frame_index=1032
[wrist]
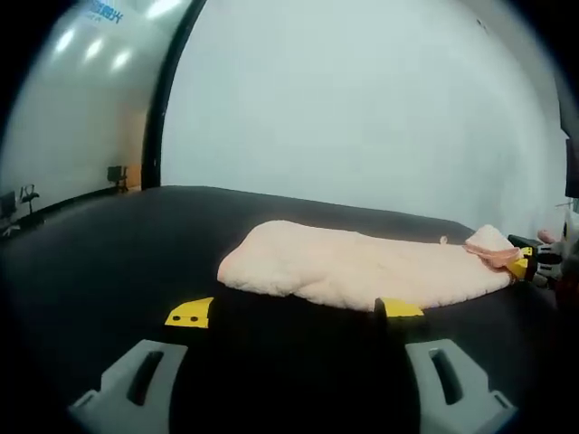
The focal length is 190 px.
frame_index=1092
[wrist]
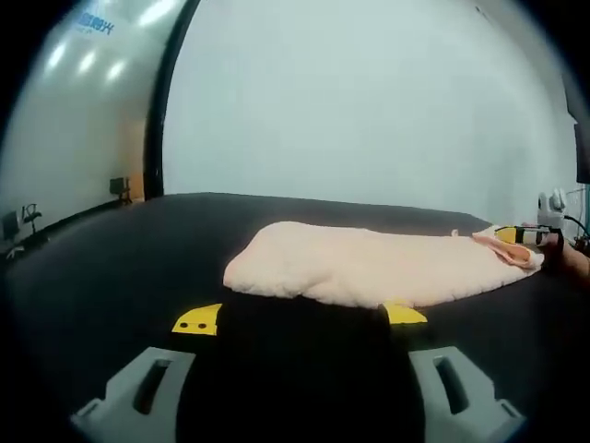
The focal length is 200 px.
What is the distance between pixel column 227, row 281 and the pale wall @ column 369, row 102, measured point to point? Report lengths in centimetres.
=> It's about 60.4 centimetres.
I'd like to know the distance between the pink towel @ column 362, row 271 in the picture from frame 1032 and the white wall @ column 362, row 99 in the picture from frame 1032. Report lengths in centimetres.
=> About 55.4 centimetres.
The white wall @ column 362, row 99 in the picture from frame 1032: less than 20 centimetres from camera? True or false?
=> false
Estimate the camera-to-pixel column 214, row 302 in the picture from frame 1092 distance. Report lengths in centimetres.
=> Pixel column 214, row 302 in the picture from frame 1092 sits about 10.4 centimetres away.
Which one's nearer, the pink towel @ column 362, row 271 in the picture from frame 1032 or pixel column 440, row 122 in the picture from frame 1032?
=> The pink towel @ column 362, row 271 in the picture from frame 1032 is the nearer one.
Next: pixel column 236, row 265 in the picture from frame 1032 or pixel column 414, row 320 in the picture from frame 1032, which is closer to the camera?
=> Pixel column 414, row 320 in the picture from frame 1032 is nearer the lens.
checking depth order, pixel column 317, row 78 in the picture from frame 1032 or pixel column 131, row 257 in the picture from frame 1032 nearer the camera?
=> Pixel column 131, row 257 in the picture from frame 1032 is closer.
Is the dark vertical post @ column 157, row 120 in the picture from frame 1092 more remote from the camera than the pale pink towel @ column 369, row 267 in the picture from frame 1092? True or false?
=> true
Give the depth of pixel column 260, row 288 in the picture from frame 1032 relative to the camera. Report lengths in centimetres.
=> I'd say 14.2 centimetres.
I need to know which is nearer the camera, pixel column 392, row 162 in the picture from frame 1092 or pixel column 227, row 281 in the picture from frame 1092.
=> The nearer one is pixel column 227, row 281 in the picture from frame 1092.
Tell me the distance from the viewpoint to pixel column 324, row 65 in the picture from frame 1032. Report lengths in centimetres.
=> I'd estimate 45.8 centimetres.
